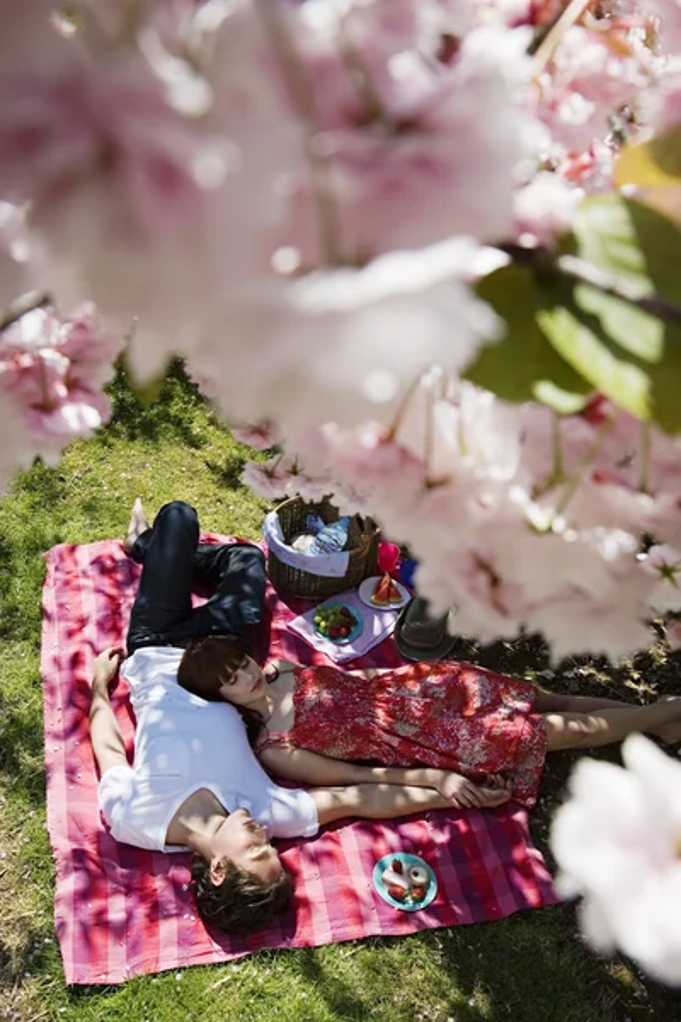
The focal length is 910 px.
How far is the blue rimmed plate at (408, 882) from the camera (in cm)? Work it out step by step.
Opposite edges: (373, 883), (437, 883)
True span ≈ 20.2 cm
Span in the image = 437 - 373 = 64 px
Depth = focal length * true span / span in the image = 910 * 20.2 / 64 = 287.2 cm
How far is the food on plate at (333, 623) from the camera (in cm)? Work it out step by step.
Opposite edges: (313, 622), (359, 622)
True span ≈ 17.9 cm
Span in the image = 359 - 313 = 46 px
Depth = focal length * true span / span in the image = 910 * 17.9 / 46 = 354.1 cm
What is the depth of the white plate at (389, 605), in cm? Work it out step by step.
Opposite edges: (357, 593), (409, 593)
True span ≈ 20.9 cm
Span in the image = 409 - 357 = 52 px
Depth = focal length * true span / span in the image = 910 * 20.9 / 52 = 365.8 cm
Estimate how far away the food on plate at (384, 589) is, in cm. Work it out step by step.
Opposite edges: (384, 572), (384, 606)
True span ≈ 13.6 cm
Span in the image = 606 - 572 = 34 px
Depth = focal length * true span / span in the image = 910 * 13.6 / 34 = 364.0 cm
